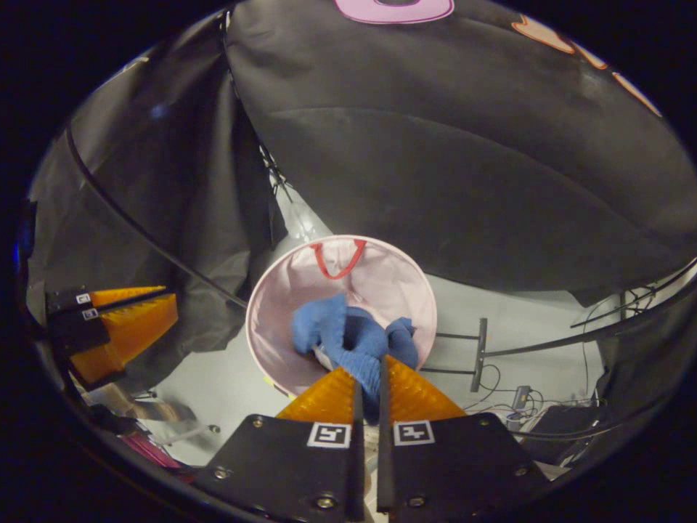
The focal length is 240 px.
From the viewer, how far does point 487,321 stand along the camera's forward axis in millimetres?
731

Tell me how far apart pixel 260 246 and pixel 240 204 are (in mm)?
219

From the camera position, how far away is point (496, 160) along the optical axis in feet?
1.14

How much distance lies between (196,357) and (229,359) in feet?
0.67

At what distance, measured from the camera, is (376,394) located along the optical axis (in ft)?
0.33

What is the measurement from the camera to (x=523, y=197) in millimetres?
375

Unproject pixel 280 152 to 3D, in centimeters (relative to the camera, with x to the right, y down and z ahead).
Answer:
(-20.8, -36.4, 60.2)

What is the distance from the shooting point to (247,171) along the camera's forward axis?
64.4cm

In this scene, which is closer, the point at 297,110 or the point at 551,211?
the point at 551,211

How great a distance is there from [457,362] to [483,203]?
2.032 ft

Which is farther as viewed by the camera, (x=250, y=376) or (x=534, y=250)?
(x=250, y=376)

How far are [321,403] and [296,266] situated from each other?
414 millimetres

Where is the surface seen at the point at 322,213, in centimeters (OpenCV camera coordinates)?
(-8.9, -18.6, 77.2)

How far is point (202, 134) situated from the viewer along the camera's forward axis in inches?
18.44

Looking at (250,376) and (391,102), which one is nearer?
(391,102)

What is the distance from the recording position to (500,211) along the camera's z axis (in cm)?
44.3

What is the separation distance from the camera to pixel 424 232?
630mm

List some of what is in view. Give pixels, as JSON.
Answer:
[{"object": "dark box", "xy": [556, 436]}, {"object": "short metal post", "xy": [480, 356]}, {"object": "blue knitted garment", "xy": [345, 338]}, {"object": "round pink hamper", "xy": [382, 276]}]
